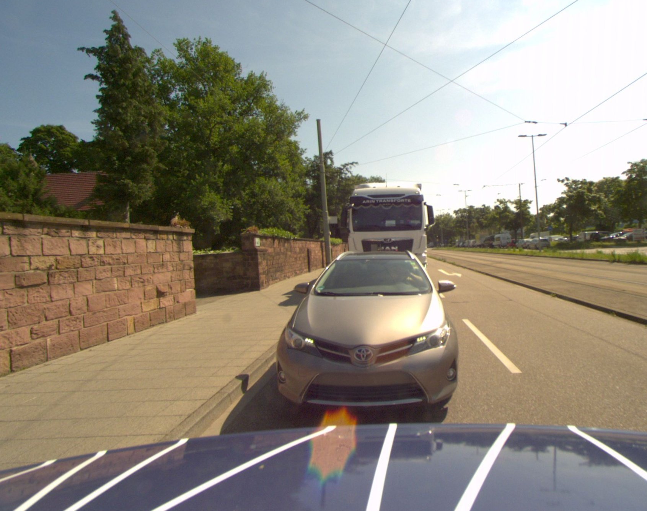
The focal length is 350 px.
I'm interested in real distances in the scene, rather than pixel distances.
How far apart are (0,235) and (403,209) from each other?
27.6 ft

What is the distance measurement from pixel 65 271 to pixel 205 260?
324 inches

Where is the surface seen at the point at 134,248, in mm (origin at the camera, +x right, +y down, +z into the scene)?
(-3303, -130, 7195)

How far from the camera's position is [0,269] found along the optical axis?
503 cm

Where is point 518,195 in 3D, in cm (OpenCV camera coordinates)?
(3607, -1104, 5810)

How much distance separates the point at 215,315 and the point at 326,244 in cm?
1599

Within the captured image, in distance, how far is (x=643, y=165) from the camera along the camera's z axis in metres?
31.9

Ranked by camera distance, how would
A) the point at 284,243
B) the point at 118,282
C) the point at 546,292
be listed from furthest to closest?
the point at 284,243, the point at 546,292, the point at 118,282

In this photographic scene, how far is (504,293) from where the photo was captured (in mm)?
10439

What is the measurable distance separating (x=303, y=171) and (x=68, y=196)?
82.7ft

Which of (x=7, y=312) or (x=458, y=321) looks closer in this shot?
(x=7, y=312)

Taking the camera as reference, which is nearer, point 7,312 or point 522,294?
point 7,312

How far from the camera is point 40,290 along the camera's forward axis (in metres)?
5.50

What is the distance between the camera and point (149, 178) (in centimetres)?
1584

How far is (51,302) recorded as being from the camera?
566 cm

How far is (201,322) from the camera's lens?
8.55 meters

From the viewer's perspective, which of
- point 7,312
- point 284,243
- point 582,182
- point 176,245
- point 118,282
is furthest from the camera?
point 582,182

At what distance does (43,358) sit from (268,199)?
25.6m

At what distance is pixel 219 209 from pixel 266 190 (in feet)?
21.8

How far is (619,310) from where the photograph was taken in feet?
21.1

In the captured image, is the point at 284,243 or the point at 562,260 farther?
the point at 562,260

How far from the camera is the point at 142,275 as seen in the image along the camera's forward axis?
7.31 metres

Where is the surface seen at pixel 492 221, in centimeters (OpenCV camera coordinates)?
(3180, -633, 5993)
